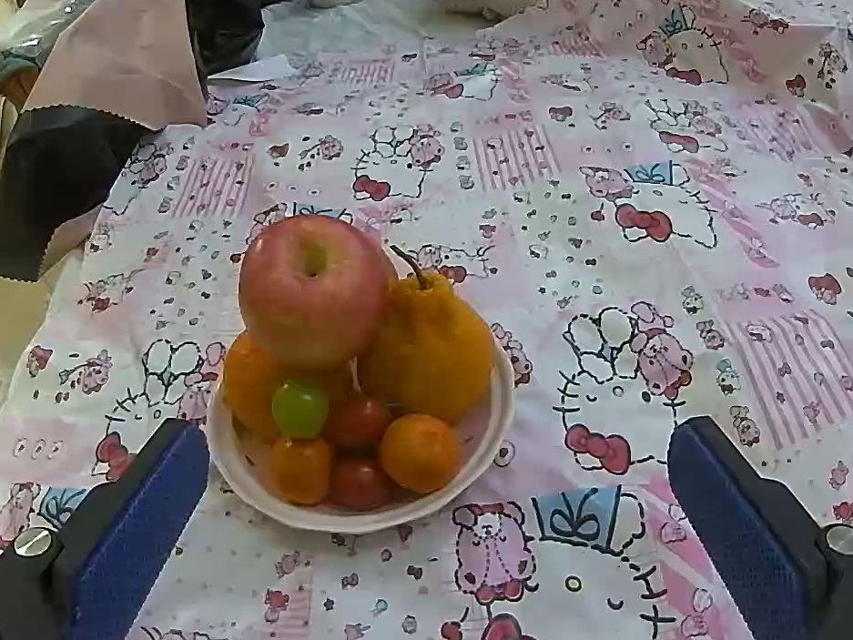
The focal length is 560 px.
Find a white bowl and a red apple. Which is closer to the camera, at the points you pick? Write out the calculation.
White bowl: pixel (491, 441), depth ≈ 31.5 cm
Red apple: pixel (315, 291), depth ≈ 27.2 cm
Depths: 27.2 < 31.5
Closer to the camera: red apple
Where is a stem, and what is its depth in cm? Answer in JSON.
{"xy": [419, 275], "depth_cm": 31.7}
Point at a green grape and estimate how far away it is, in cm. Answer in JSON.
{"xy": [299, 407], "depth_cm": 29.0}
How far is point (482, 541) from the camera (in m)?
0.28
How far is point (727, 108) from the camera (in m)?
0.61
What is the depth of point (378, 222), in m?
0.52
